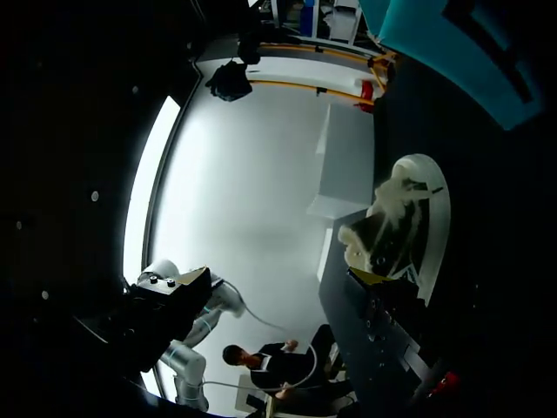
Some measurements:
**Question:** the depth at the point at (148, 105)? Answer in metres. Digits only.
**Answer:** 1.46

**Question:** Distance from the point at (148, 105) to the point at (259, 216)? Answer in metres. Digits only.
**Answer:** 1.82

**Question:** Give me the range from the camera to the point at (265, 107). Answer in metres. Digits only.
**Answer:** 1.79

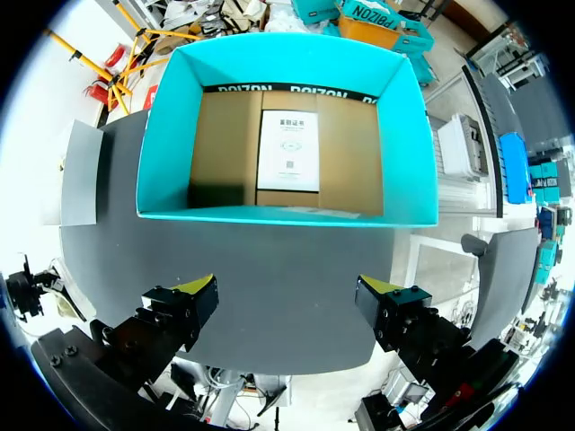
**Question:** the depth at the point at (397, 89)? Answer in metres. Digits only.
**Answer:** 0.24

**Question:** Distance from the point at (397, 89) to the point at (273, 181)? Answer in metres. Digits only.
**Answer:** 0.30

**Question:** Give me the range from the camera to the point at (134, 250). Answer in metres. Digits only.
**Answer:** 0.34

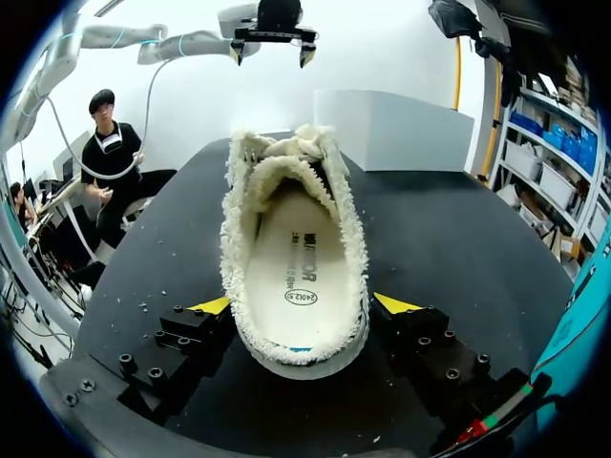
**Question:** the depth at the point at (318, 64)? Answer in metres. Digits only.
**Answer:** 1.01

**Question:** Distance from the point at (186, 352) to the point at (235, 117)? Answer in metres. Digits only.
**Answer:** 1.43

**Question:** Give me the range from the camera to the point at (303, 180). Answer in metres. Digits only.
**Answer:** 0.13

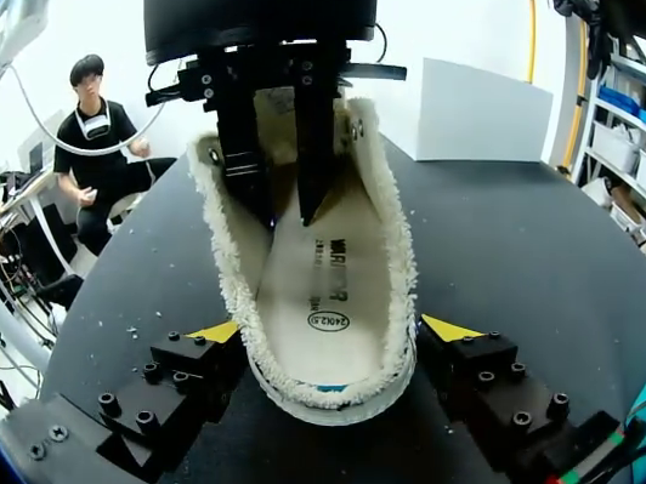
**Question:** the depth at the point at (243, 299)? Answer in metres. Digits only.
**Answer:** 0.10

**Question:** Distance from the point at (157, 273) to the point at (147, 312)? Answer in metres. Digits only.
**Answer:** 0.04

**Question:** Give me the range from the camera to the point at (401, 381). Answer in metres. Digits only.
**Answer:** 0.08

